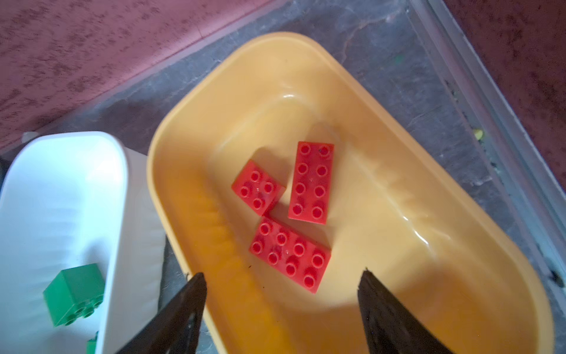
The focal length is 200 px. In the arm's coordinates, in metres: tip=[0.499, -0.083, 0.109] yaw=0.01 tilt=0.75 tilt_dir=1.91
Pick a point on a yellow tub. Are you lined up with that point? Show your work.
Yellow tub: pixel (407, 226)
Spot straight below the gripper: (302, 259)
Error right in the picture ≈ 0.083 m
Error up in the picture ≈ 0.023 m
Picture right, in the arm's axes = (cos(yaw), sin(yaw)) = (cos(0.01), sin(0.01)) = (1.000, 0.010)
Picture up, in the arm's axes = (-sin(yaw), cos(yaw)) = (-0.010, 1.000)
Move = error right × picture right + error up × picture up = 0.083 × (1.000, 0.010) + 0.023 × (-0.010, 1.000) = (0.083, 0.024) m
Goal = tip + move = (0.499, -0.083) + (0.083, 0.024) = (0.582, -0.059) m
Length of the move = √(0.083² + 0.024²) = 0.086 m
Lined up (within 0.02 m)? 0.086 ≥ 0.02, so no
